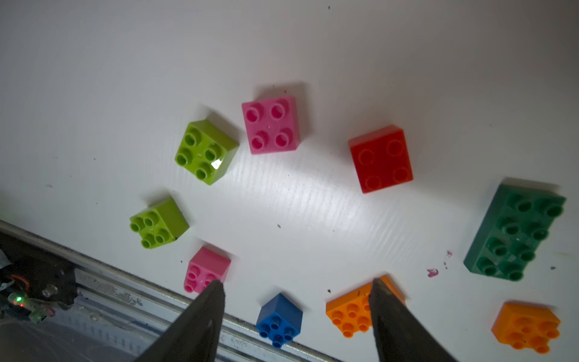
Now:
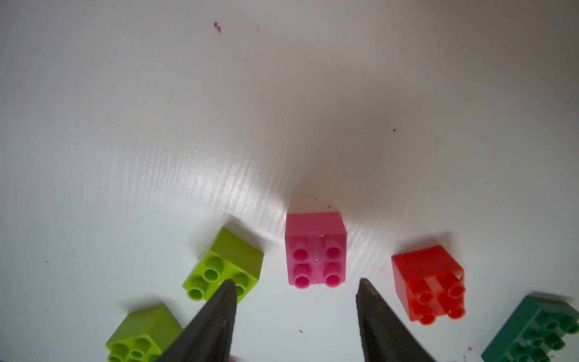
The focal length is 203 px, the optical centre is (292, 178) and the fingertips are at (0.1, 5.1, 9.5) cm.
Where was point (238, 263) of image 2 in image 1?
[212, 137]
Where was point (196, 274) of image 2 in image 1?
[182, 147]
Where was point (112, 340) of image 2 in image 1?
[133, 216]
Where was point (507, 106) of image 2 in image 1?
out of view
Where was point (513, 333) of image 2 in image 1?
[489, 226]
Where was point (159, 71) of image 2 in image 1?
out of view
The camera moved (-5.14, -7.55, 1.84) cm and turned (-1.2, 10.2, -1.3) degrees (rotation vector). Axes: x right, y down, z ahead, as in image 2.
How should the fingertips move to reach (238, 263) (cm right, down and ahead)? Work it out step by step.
Match in image 1: (212, 137)
Lens distortion: small
Without the rotation = (212, 137) rotated by (1.2, -10.2, 1.3) degrees = (167, 126)
Parallax in y = 126 − 263 = -137 px
Pixels from centre = 126 − 178 = -52 px
Depth = (focal length × move down − pixels from centre × move ahead) ÷ parallax = (203 × (-7.55) − (-52) × 1.84) ÷ (-137) = (-1532.65 − (-95.68)) ÷ (-137) = -1436.97 ÷ (-137) = 10.5 cm
Right of the camera ≈ -2.8 cm
Down from the camera ≈ 4.1 cm
Offset = (right, down, depth) − fingertips = (-2.8, 4.1, 10.5) − (0.1, 5.1, 9.5) = (-2.9, -1.0, 1.0) cm
Would closing now pinch that exact spot? maybe
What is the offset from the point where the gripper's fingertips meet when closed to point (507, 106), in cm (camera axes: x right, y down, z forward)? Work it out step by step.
Match in image 1: out of view, so can't triangulate
Depth by eye ≈ 10.8 cm
Right of the camera ≈ 11.5 cm
Down from the camera ≈ -3.6 cm
Offset = (right, down, depth) − fingertips = (11.5, -3.6, 10.8) − (0.1, 5.1, 9.5) = (11.4, -8.7, 1.3) cm
Would closing now pinch that exact spot? no
